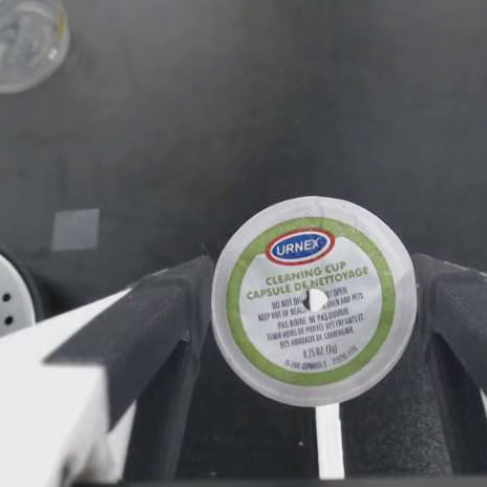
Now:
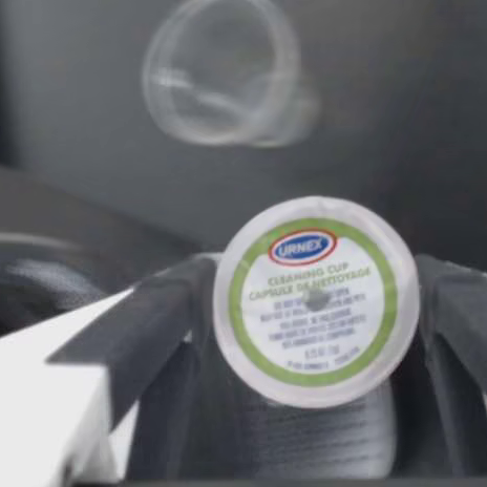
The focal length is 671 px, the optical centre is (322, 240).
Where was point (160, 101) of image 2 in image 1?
out of view
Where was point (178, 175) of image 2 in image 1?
out of view
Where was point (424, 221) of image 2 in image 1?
[161, 231]
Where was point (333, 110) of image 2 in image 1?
[73, 66]
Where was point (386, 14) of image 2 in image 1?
out of view
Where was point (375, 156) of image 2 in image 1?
[115, 135]
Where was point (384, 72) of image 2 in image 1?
[154, 36]
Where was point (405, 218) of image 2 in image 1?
[136, 222]
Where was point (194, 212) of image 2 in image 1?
out of view
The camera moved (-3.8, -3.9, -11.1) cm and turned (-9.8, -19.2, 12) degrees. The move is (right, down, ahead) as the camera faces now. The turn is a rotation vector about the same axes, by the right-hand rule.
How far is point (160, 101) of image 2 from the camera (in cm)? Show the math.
Match in image 1: out of view, so can't triangulate
Depth ≈ 49.9 cm
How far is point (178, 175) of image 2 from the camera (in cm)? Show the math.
Match in image 1: out of view, so can't triangulate
Depth ≈ 48.7 cm
